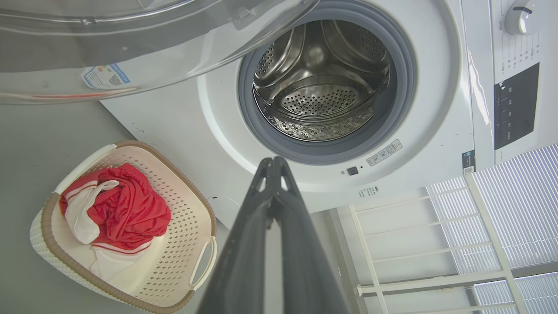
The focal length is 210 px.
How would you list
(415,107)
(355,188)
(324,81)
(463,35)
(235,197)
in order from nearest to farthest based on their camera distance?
(463,35)
(415,107)
(355,188)
(235,197)
(324,81)

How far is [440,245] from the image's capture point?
1.462 meters

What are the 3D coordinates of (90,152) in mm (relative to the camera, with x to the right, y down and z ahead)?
(-419, 3, 468)

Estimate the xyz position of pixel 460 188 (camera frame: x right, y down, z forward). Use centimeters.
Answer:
(129.0, 26.1, 146.1)

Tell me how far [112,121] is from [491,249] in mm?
2120

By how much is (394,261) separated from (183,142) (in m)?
1.771

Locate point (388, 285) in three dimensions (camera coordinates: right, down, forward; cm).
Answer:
(83.6, 101.0, 157.3)

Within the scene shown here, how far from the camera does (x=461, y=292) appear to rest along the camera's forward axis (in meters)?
1.357

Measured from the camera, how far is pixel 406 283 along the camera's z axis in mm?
1512

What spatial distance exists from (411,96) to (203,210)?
52.5 cm

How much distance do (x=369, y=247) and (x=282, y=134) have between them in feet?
5.277

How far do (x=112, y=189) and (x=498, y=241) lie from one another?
2037 mm

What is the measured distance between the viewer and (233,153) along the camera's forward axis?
53.2 cm

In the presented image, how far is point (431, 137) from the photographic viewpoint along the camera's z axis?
1.420 feet

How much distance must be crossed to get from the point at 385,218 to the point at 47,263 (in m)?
1.885

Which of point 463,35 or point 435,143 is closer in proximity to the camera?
point 463,35

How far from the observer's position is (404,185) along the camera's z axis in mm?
509

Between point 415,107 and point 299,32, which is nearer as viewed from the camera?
point 415,107

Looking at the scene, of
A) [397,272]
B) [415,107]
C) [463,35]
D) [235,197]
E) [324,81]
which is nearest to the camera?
[463,35]

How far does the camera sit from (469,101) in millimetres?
380

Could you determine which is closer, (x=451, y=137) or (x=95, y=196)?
(x=95, y=196)

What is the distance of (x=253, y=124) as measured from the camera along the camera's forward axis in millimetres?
490

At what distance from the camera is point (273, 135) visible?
0.517m
